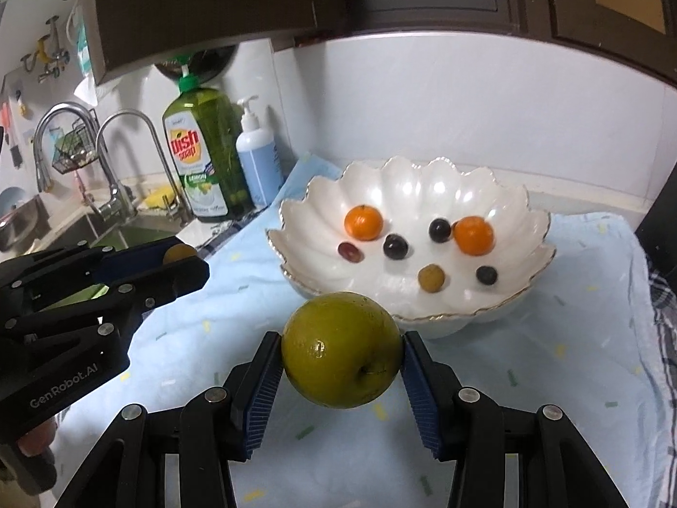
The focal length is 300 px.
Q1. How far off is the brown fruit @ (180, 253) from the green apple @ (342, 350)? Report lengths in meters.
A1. approximately 0.11 m

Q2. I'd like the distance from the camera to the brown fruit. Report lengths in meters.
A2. approximately 0.15 m

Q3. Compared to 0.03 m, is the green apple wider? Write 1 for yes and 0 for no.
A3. 1

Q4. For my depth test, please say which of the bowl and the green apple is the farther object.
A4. the bowl

